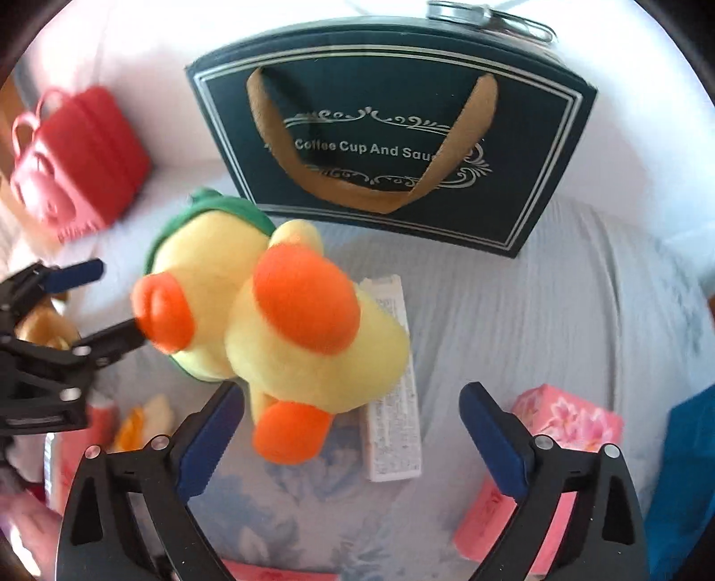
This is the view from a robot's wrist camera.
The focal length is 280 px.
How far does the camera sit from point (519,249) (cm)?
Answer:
20.3
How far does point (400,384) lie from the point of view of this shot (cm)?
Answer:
16.1
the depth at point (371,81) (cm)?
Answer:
11.0
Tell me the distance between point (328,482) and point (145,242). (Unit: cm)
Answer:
33.3
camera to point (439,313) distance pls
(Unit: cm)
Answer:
20.3
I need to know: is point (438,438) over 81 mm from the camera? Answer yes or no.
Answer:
Yes.
